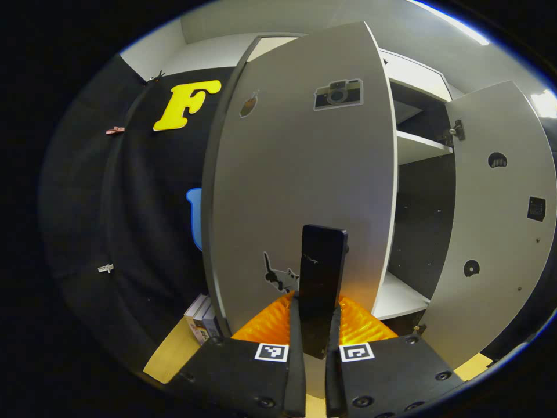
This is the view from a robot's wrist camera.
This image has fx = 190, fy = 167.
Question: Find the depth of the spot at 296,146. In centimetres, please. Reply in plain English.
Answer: The range from the camera to the spot at 296,146 is 16.1 centimetres.

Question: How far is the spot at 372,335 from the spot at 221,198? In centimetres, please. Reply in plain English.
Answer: Taking depth into account, the spot at 372,335 and the spot at 221,198 are 24.8 centimetres apart.

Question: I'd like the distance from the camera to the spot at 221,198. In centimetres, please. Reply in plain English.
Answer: The distance between the lens and the spot at 221,198 is 25.8 centimetres.

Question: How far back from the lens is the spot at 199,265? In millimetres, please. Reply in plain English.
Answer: The z-distance from the camera to the spot at 199,265 is 693 millimetres.

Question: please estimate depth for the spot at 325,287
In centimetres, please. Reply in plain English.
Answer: The depth of the spot at 325,287 is 9.7 centimetres.

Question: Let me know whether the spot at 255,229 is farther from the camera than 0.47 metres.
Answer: No

